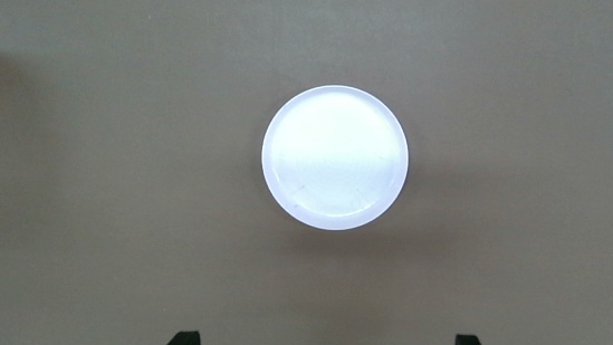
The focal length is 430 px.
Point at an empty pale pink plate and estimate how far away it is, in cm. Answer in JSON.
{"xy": [334, 157], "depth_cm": 55.2}
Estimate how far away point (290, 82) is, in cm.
53.8
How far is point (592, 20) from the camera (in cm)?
52.9
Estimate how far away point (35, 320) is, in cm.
59.7
